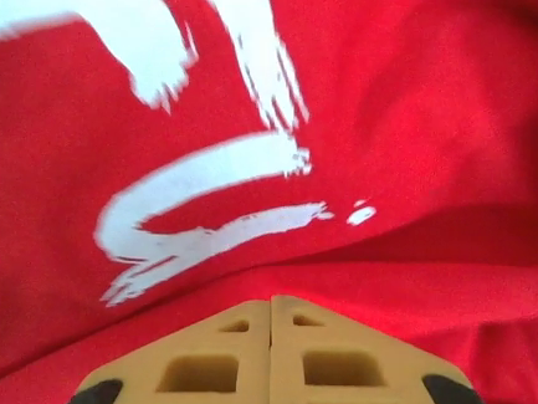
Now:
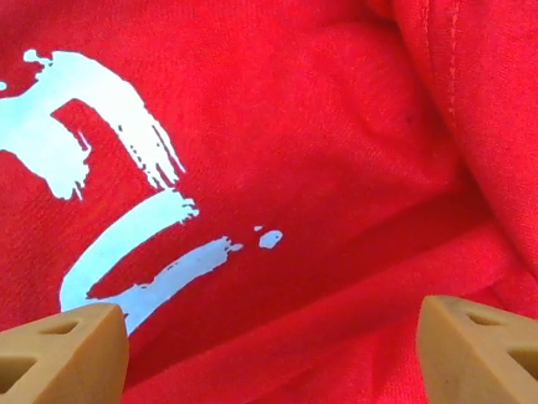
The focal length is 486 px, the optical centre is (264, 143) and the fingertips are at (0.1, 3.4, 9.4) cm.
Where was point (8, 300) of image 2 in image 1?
[34, 204]
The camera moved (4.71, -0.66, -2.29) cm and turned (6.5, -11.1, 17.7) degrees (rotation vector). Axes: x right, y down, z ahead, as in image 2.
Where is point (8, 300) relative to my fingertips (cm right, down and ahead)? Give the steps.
In image 1: (34, 204)
Lens distortion: small
With the camera's turn undone = (34, 204) rotated by (-6.5, 11.1, -17.7) degrees = (171, 306)
Parallax in x = 171 - 8 = 163 px
Pixels from centre = 171 - 264 = -93 px
Depth = (focal length * move right - pixels from centre * move ahead) / parallax = (486 * 4.71 - (-93) * (-2.29)) / 163 = (2289.06 - 212.97) / 163 = 2076.09 / 163 = 12.7 cm
Right of the camera = (x - centre x) * depth / focal length = (8 - 264) * 12.7 / 486 = -6.7 cm
Down from the camera = (y - centre y) * depth / focal length = (300 - 143) * 12.7 / 486 = 4.1 cm
Offset = (right, down, depth) - fingertips = (-6.7, 4.1, 12.7) - (0.1, 3.4, 9.4) = (-6.8, 0.7, 3.3) cm
Between the fingers? no
